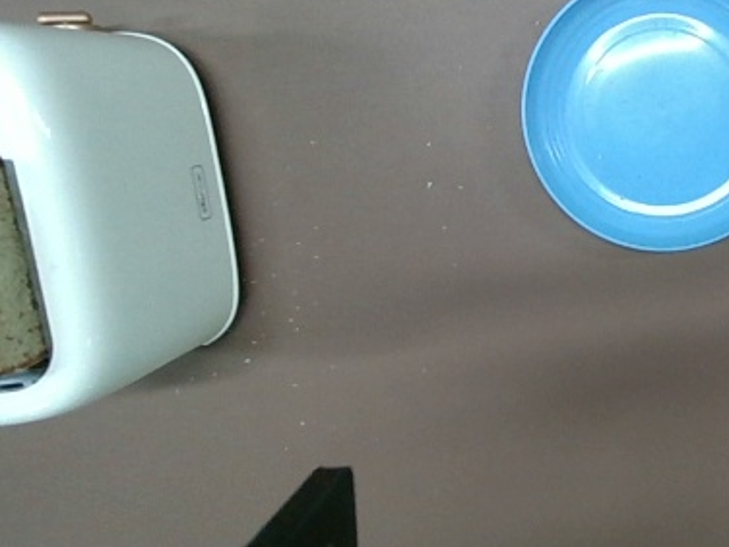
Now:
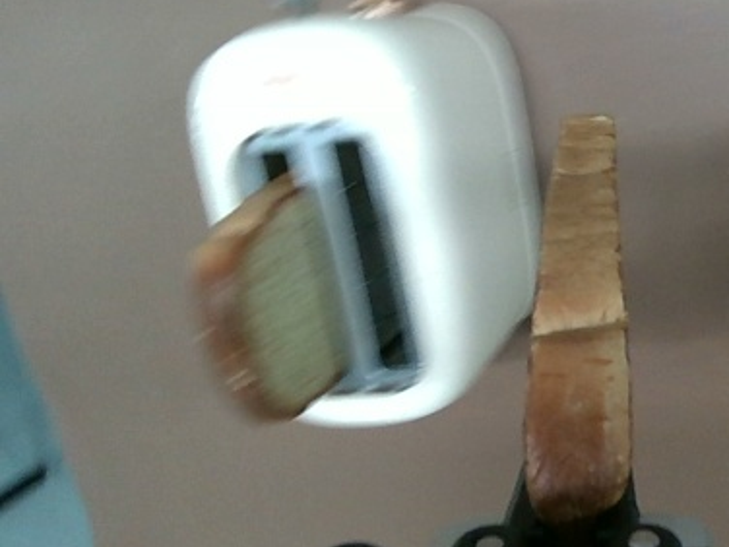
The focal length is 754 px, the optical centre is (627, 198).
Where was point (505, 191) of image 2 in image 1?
[183, 202]
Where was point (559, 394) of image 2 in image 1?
moved
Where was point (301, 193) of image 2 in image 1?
out of view
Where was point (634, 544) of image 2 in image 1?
on the gripper
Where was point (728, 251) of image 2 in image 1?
[423, 265]
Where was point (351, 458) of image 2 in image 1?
[45, 497]
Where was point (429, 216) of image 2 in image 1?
[55, 210]
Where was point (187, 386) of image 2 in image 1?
out of view
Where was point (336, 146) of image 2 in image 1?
out of view
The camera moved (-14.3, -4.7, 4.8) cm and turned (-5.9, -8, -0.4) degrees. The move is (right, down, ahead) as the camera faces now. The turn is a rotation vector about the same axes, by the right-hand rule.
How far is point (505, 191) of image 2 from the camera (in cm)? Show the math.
Match in image 1: (183, 202)
Lens distortion: small
With the camera's turn undone = (183, 202) rotated by (5.9, 8, 0.4) degrees = (313, 124)
Shift in x = 313 - 505 = -192 px
Pixels from centre = 313 - 627 = -314 px
Depth = (focal length · move right - pixels from centre · move ahead) / shift = (754 · (-14.3) - (-314) · 4.8) / (-192) = (-10782.2 - (-1507.2)) / (-192) = -9275 / (-192) = 48.3 cm
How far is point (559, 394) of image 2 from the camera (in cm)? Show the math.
Match in image 1: it moved, so can't triangulate
Depth by eye ≈ 12.7 cm
